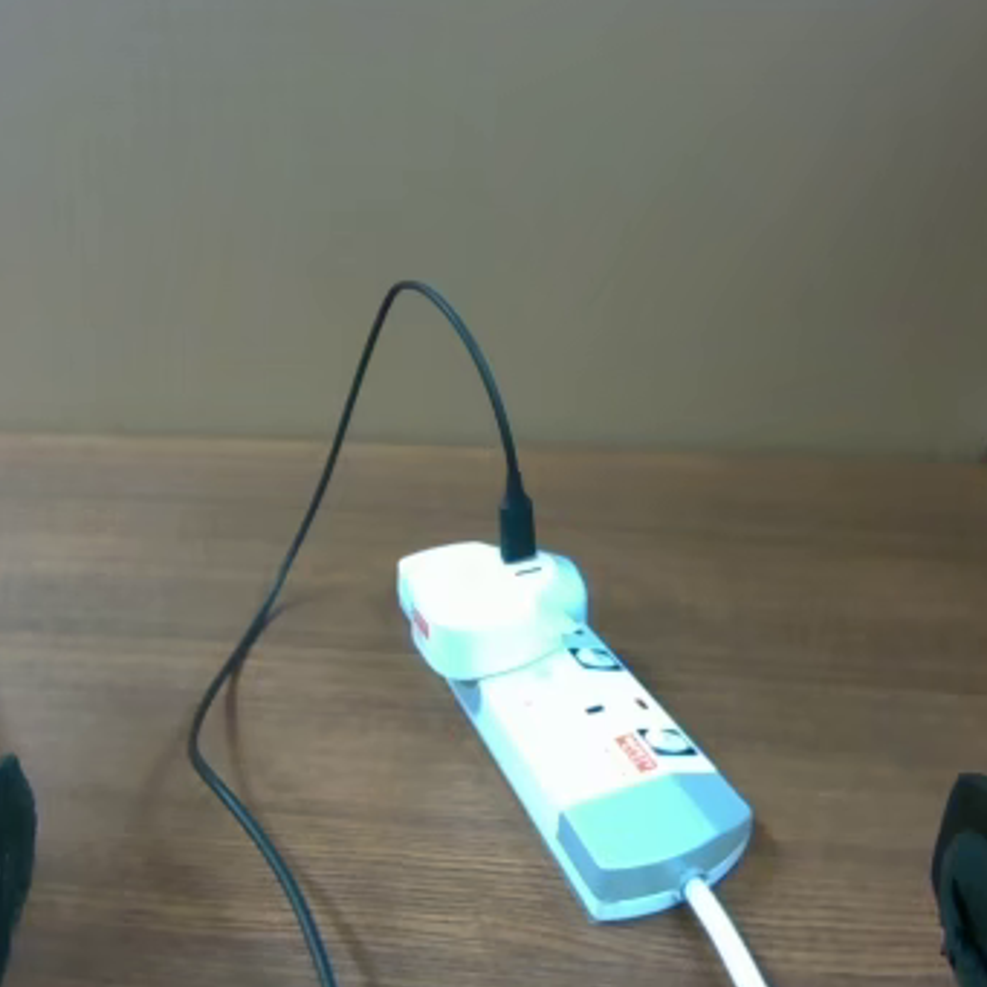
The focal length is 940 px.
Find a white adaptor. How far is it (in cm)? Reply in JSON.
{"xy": [632, 806], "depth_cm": 31.5}
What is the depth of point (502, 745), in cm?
36.0
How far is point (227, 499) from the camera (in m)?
0.57
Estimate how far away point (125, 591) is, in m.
0.48
